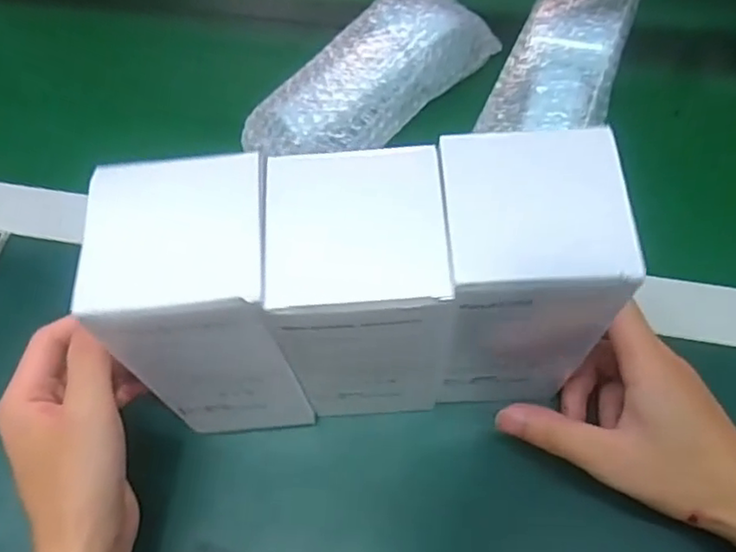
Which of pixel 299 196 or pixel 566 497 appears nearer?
pixel 299 196

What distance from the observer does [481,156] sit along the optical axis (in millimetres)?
263

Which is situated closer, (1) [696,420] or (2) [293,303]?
(2) [293,303]

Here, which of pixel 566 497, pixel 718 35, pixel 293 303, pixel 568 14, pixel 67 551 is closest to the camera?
pixel 293 303

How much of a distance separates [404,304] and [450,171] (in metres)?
0.059

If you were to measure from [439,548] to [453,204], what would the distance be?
0.243m

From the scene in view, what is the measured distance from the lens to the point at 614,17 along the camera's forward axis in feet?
1.394

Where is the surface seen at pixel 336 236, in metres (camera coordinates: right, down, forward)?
(-0.013, -0.016, 0.256)

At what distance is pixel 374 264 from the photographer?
25.0cm

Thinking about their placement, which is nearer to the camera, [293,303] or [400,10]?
[293,303]

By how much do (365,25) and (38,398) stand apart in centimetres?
32.4

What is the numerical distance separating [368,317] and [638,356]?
0.155 m

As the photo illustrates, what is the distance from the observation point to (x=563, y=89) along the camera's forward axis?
0.417 m

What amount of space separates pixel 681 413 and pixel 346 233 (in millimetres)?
190

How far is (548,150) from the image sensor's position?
0.262 m

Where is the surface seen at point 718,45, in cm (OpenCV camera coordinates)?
(34.1, -22.5, 63.3)

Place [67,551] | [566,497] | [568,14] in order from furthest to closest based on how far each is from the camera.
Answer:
1. [568,14]
2. [566,497]
3. [67,551]

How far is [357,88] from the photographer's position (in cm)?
42.8

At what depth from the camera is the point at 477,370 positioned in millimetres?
338

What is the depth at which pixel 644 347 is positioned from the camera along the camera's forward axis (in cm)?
32.3

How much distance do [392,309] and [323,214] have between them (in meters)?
0.048

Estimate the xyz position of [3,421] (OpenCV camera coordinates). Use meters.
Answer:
(-0.176, 0.070, 0.309)

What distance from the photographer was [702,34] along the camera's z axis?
25.09 inches
